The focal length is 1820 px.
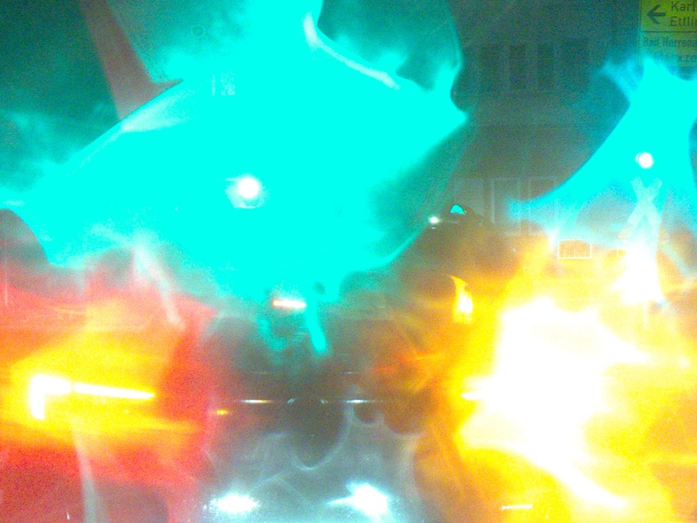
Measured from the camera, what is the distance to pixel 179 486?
483cm

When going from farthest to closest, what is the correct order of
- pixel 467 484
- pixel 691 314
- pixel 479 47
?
pixel 479 47 > pixel 691 314 > pixel 467 484

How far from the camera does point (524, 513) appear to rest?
488 centimetres

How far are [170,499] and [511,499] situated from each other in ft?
2.99

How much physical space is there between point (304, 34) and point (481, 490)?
45481mm

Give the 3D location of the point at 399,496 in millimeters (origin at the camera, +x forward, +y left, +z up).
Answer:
(4824, -136, -619)

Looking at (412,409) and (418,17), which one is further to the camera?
(418,17)

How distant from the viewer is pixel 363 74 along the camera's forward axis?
49.6 metres

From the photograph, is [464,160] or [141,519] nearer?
[141,519]

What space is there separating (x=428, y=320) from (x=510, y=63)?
44604 mm

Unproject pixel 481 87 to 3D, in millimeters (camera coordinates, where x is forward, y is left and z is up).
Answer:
(48992, -3571, 4638)

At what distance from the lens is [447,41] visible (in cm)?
4902

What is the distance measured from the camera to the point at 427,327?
483 centimetres

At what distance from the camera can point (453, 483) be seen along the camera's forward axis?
4.85 metres

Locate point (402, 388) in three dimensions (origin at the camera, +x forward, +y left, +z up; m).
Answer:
(4.89, -0.15, -0.34)

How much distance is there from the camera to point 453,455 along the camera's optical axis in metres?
4.88

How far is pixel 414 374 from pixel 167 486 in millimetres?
725

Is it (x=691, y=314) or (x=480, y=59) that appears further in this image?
(x=480, y=59)

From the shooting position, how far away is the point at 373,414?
4864 millimetres

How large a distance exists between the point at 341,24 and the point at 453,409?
149 feet

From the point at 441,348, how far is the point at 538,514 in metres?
0.52

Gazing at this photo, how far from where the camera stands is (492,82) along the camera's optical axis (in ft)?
161

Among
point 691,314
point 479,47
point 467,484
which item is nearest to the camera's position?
point 467,484
